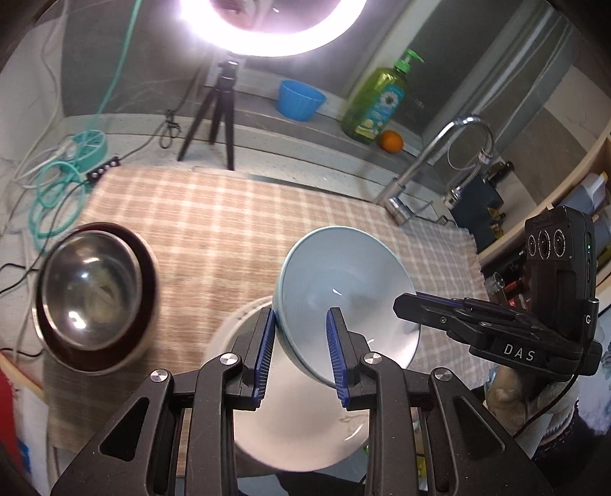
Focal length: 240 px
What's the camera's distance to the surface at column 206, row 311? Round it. 0.24 metres
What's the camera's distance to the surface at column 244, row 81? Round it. 0.44 metres
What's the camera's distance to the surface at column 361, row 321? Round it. 0.17 metres
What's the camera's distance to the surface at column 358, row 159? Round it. 0.56 metres
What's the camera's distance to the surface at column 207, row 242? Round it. 0.28 metres
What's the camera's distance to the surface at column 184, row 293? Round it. 0.24 metres
